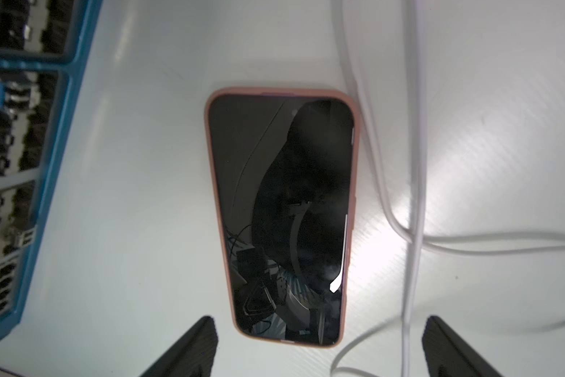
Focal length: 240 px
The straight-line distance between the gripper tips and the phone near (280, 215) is 6.1 cm.
